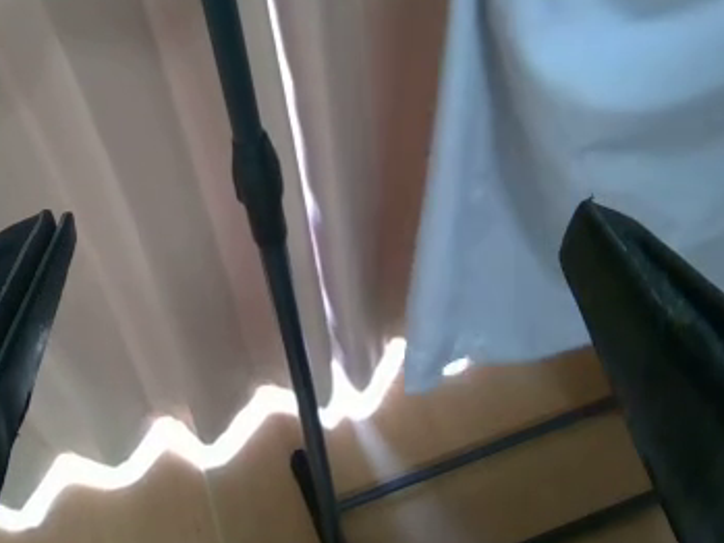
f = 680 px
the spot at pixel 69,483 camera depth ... 114.6 centimetres
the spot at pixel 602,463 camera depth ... 111.1 centimetres
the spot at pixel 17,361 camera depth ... 11.5 centimetres
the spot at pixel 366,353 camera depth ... 114.4 centimetres
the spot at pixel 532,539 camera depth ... 102.9 centimetres
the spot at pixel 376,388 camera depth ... 119.9 centimetres
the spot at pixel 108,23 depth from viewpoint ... 63.8 centimetres
